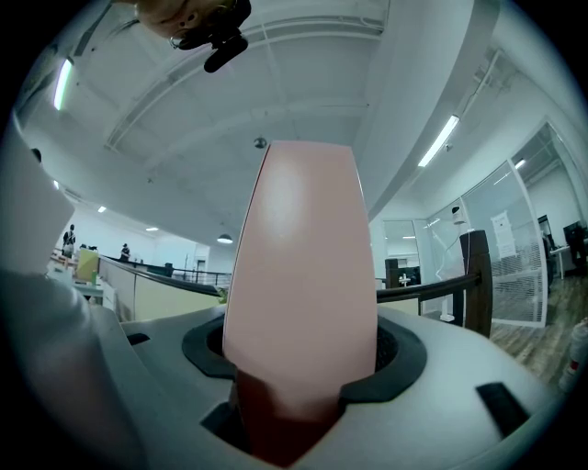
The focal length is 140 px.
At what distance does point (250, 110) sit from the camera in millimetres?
1760

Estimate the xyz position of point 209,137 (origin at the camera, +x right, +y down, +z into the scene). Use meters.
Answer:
(-1.773, -1.893, 2.115)

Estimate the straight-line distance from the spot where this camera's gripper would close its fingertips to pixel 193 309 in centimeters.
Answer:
75.6

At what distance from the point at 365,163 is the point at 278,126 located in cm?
173.1

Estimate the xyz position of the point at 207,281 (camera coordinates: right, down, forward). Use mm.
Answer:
(-3900, 2022, 5008)

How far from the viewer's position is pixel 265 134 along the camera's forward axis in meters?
2.22

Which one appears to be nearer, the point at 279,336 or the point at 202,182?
the point at 279,336

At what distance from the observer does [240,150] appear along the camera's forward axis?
249.8 centimetres

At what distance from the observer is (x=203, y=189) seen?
3.55m

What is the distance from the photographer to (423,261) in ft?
8.32

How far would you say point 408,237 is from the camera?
288.3cm

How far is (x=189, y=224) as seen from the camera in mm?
4322

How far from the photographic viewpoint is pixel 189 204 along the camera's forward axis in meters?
3.78

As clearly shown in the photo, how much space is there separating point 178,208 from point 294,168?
5.43 m

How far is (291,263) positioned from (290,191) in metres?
0.04

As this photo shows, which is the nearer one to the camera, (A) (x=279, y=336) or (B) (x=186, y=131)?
(A) (x=279, y=336)

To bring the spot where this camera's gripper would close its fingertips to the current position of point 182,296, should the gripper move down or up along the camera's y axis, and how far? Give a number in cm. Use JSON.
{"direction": "down", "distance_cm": 28.6}

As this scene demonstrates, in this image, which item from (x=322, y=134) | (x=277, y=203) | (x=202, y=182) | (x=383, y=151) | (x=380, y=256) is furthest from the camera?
(x=202, y=182)

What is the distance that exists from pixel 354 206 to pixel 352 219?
11 mm

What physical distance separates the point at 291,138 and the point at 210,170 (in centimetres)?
214.9

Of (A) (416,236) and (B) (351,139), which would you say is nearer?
(B) (351,139)

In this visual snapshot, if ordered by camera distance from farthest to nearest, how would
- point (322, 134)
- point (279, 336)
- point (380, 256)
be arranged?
point (380, 256) > point (322, 134) > point (279, 336)

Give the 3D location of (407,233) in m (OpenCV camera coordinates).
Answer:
(2.635, 0.008, 2.912)

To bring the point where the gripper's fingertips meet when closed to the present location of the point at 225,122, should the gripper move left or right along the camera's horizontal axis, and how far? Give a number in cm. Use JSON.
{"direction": "left", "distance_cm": 132.0}

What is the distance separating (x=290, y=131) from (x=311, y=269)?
2.84m

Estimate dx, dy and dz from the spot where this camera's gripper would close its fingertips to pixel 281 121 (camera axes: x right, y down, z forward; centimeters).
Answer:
(-31.3, -197.7, 188.8)

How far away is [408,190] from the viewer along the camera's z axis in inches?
116.09
